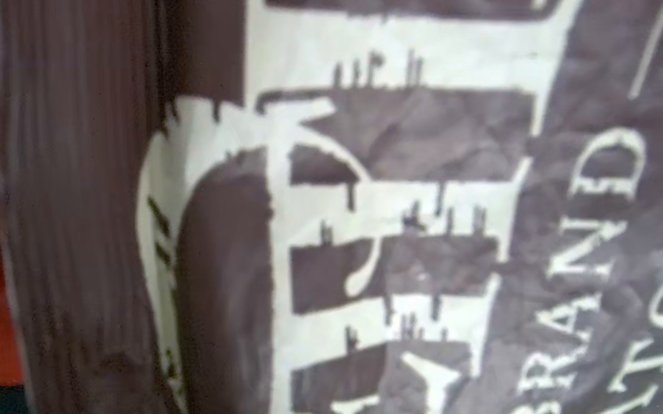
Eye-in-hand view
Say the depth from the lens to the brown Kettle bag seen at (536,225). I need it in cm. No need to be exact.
8 cm
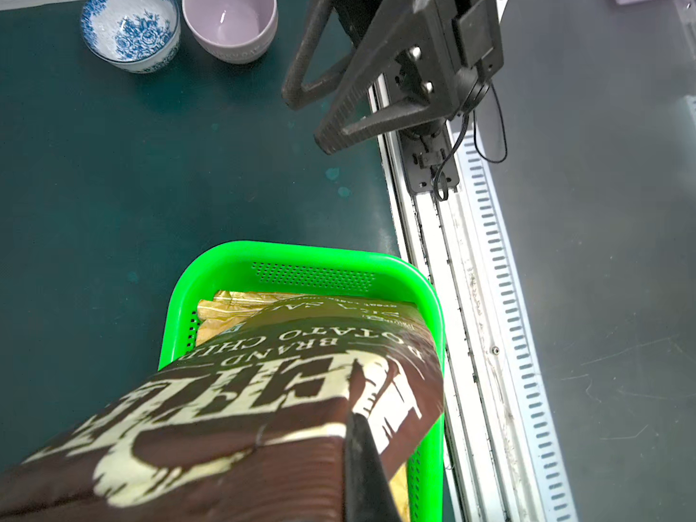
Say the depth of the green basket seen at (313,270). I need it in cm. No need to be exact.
34 cm
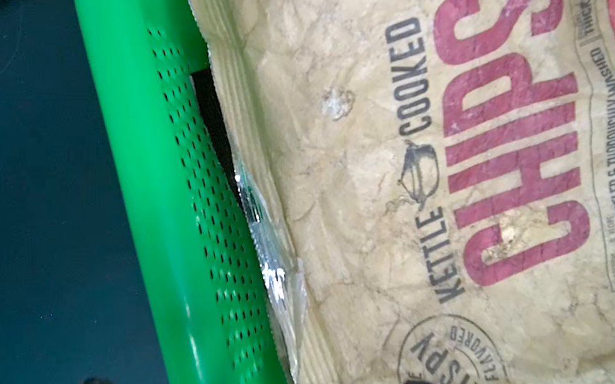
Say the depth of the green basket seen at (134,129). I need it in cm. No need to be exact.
12 cm
